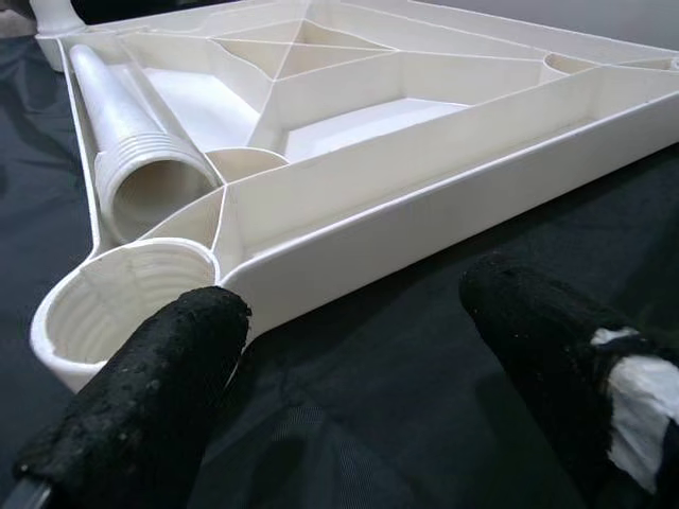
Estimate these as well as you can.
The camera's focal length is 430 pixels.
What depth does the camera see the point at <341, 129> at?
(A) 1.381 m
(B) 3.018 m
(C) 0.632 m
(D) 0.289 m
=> D
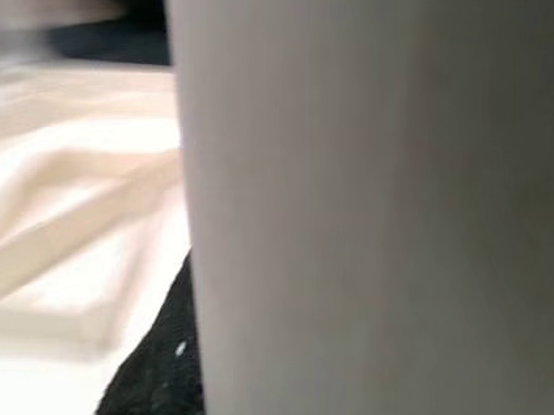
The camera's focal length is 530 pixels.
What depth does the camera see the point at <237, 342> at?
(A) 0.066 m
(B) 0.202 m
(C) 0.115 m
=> A
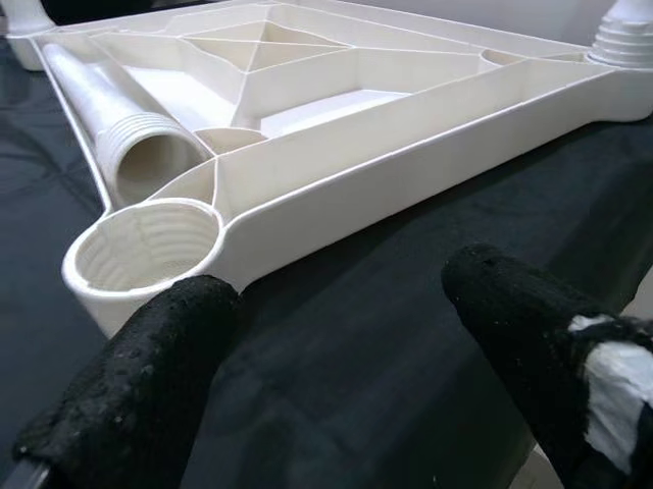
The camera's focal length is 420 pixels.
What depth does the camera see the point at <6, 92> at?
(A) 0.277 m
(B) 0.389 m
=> B
